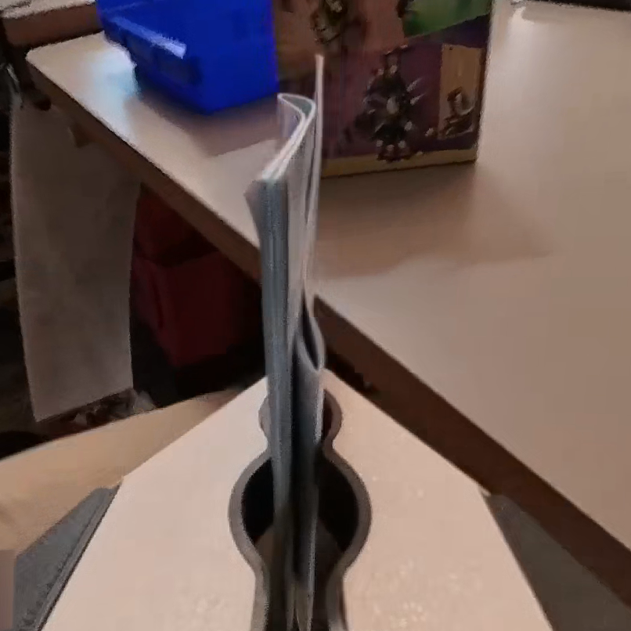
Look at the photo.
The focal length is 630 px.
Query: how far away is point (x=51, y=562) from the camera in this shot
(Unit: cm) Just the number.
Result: 7.7
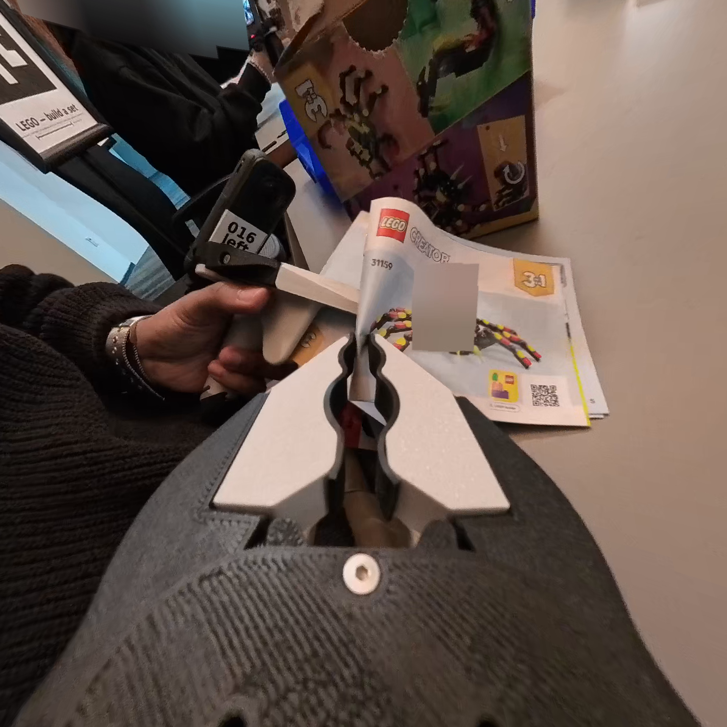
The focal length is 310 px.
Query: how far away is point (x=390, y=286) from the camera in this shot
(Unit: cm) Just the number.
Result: 15.3
